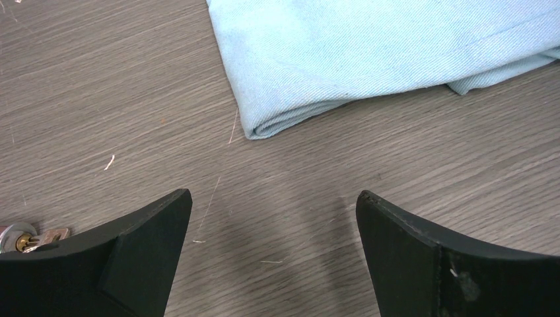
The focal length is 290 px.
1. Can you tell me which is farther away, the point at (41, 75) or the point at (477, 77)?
The farther one is the point at (41, 75).
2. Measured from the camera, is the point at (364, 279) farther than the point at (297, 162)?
no
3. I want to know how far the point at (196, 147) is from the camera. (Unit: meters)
Estimated at 0.201 m.
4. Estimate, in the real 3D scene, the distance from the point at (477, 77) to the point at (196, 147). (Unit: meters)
Straight line: 0.193 m.
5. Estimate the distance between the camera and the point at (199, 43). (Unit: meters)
The point at (199, 43) sits about 0.233 m away.
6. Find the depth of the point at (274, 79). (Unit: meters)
The point at (274, 79) sits about 0.180 m away.
